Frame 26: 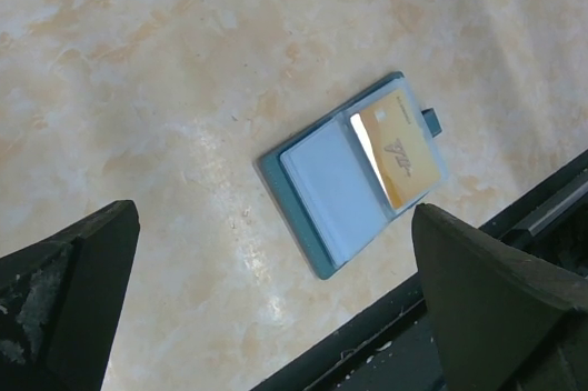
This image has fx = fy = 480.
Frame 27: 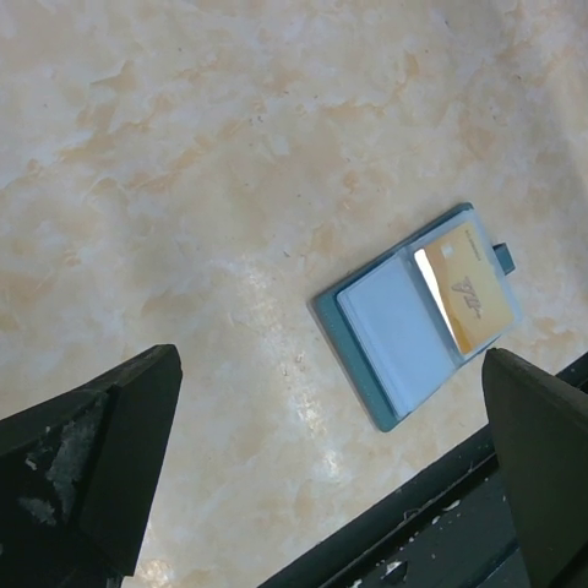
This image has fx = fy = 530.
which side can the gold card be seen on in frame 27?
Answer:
Right.
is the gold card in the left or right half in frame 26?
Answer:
Right.
